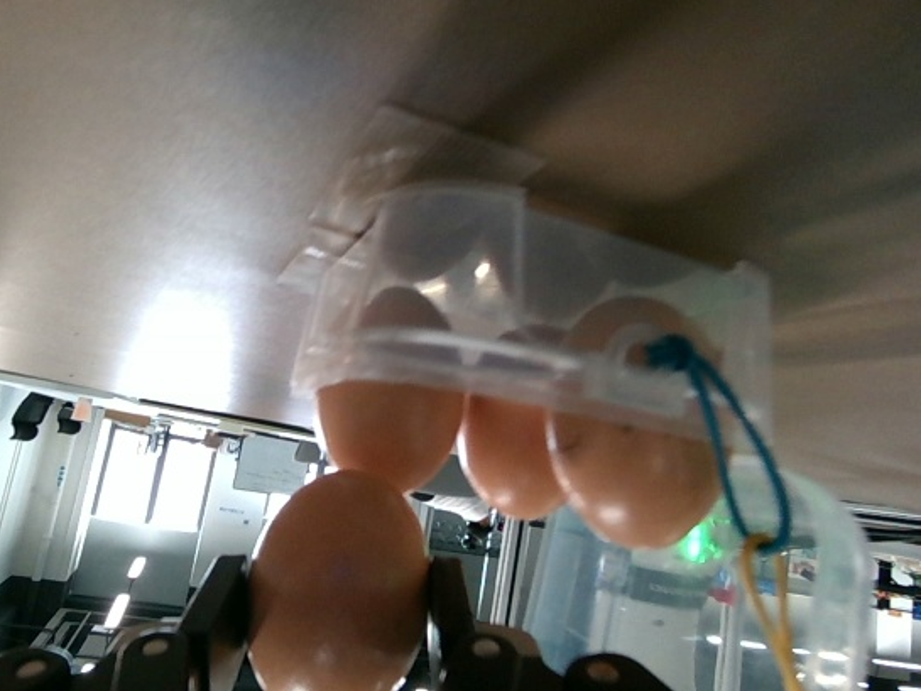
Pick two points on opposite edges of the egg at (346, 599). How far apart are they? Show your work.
Physical size ≈ 3.8 cm
Endpoints: (250, 599), (426, 599)
Size in pixels = 426 − 250 = 176 px
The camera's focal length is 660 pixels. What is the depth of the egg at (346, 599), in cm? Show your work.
Distance = focal length × physical size ÷ size in pixels = 660 × 3.8 ÷ 176 = 14.2 cm
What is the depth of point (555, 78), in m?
0.091
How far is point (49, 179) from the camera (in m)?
0.167
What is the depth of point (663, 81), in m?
0.088
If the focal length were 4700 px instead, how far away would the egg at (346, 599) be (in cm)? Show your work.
Distance = focal length × physical size ÷ size in pixels = 4700 × 3.8 ÷ 176 = 101.5 cm
